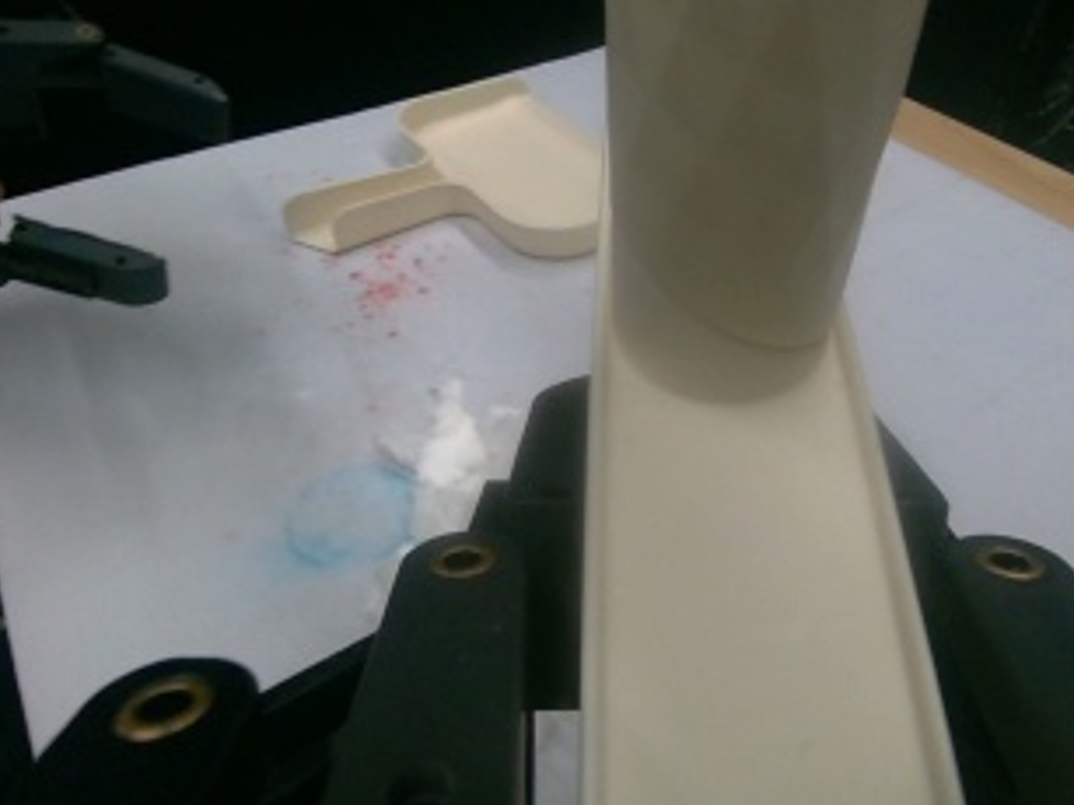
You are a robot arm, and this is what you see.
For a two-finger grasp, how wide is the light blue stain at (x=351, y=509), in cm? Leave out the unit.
4.2
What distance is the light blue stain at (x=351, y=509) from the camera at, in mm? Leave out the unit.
270
